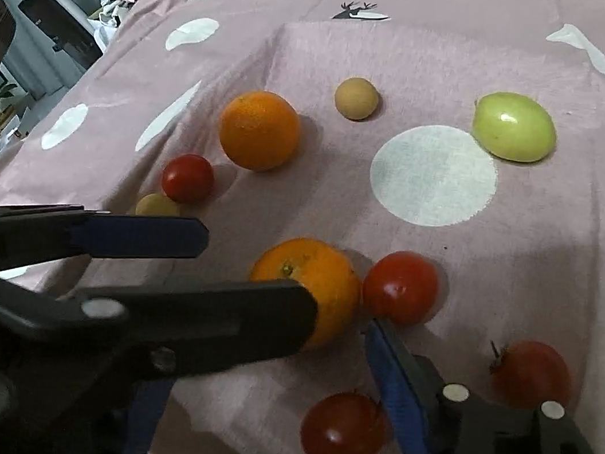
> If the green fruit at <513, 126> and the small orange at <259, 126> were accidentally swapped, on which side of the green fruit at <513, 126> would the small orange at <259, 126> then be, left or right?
right
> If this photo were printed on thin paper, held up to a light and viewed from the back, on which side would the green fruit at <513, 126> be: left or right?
left
